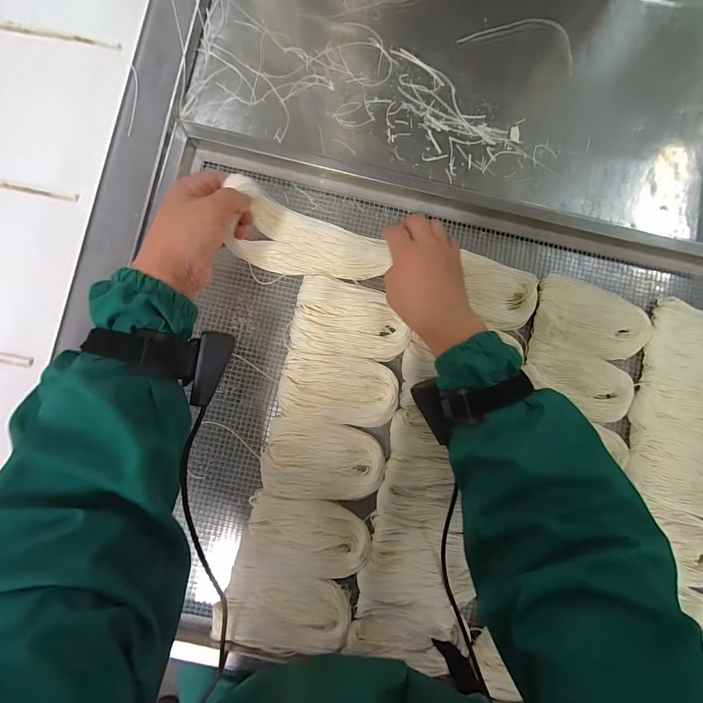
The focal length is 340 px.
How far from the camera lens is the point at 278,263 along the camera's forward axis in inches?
16.65

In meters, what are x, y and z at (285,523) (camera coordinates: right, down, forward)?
(-0.077, 0.200, 0.399)

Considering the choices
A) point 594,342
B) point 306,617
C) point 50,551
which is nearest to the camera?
point 50,551

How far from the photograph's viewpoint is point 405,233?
1.192 ft

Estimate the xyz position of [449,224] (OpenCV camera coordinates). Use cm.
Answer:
(12.6, -16.4, 44.1)

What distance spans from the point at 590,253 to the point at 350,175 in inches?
13.03

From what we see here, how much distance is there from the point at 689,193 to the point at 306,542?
658mm

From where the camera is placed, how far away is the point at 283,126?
1.479 ft

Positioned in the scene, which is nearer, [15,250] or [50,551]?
[50,551]

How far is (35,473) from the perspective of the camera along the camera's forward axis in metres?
0.225

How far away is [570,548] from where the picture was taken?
0.816ft

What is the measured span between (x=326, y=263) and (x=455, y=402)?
0.735ft

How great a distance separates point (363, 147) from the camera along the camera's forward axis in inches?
17.83

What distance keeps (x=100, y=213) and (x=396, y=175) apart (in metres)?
0.375

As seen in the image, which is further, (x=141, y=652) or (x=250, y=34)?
(x=250, y=34)

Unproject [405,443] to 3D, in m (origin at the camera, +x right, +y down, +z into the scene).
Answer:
(0.065, 0.111, 0.413)

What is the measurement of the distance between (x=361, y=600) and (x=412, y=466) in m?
0.164

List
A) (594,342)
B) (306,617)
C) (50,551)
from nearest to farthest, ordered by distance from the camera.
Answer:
(50,551), (306,617), (594,342)

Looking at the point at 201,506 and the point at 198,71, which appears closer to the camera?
the point at 201,506

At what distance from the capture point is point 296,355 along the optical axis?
409 mm

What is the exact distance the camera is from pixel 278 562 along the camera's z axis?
394mm

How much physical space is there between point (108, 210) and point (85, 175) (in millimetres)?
46

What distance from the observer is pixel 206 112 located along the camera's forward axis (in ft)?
1.480
